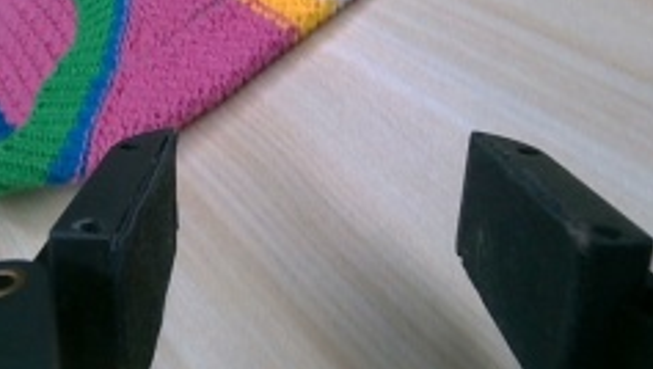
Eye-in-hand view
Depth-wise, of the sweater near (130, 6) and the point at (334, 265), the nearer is the point at (334, 265).
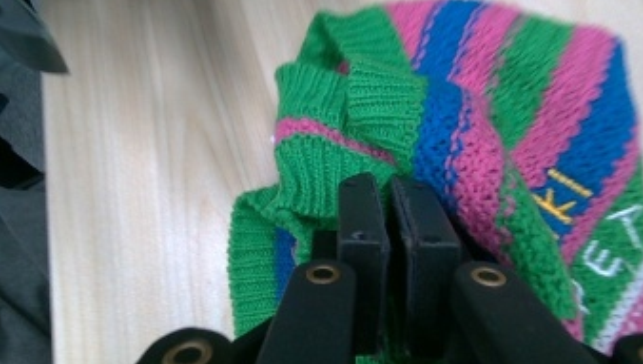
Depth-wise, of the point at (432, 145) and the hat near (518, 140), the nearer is the point at (432, 145).
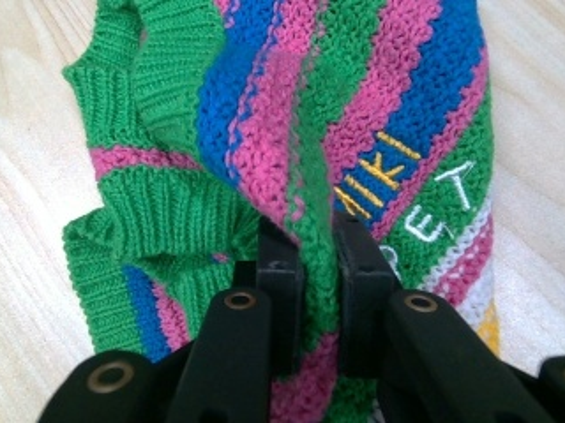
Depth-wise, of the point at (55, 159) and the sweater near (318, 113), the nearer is the sweater near (318, 113).
